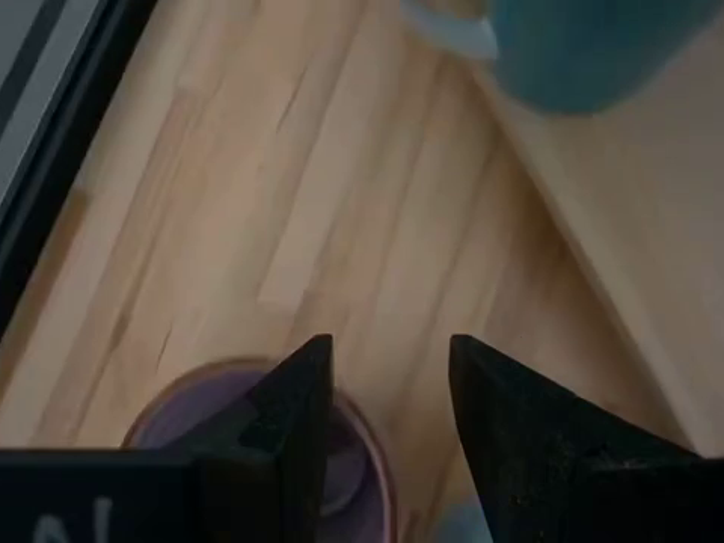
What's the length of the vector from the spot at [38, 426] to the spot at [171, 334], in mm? approx 83 mm
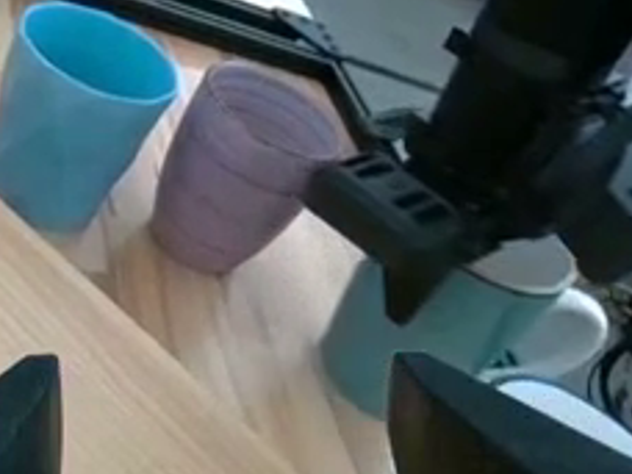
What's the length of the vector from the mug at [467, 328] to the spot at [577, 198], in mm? approx 119 mm
